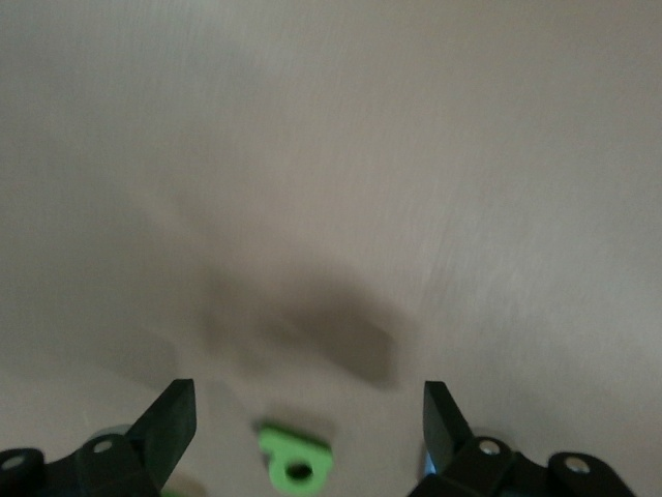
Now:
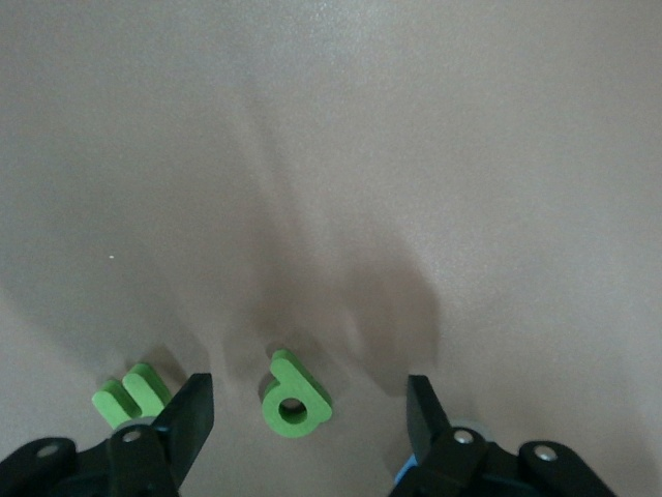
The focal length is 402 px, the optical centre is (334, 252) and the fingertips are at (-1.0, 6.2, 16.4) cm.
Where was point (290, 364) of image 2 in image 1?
[279, 433]
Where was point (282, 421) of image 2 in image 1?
[292, 487]
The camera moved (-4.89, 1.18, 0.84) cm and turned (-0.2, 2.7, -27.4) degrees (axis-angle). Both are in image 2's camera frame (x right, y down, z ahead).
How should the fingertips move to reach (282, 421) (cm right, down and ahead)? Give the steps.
Match in image 1: (292, 487)
Lens distortion: small
With the camera's turn undone = (292, 487) rotated by (0.2, -2.7, 27.4) degrees = (169, 437)
Parallax in x = 169 − 282 = -113 px
Pixels from centre = 169 − 334 = -165 px
Depth = (focal length × move right − pixels from centre × move ahead) ÷ parallax = (402 × (-4.89) − (-165) × 0.84) ÷ (-113) = (-1965.78 − (-138.6)) ÷ (-113) = -1827.18 ÷ (-113) = 16.2 cm
Right of the camera = (x − centre x) × depth ÷ focal length = (282 − 334) × 16.2 ÷ 402 = -2.1 cm
Down from the camera = (y − centre y) × depth ÷ focal length = (421 − 252) × 16.2 ÷ 402 = 6.8 cm
From the fingertips = (right, down, depth) − fingertips = (-2.1, 6.8, 16.2) − (-1.0, 6.2, 16.4) = (-1.1, 0.6, -0.2) cm
Is that point where the fingertips would close? yes
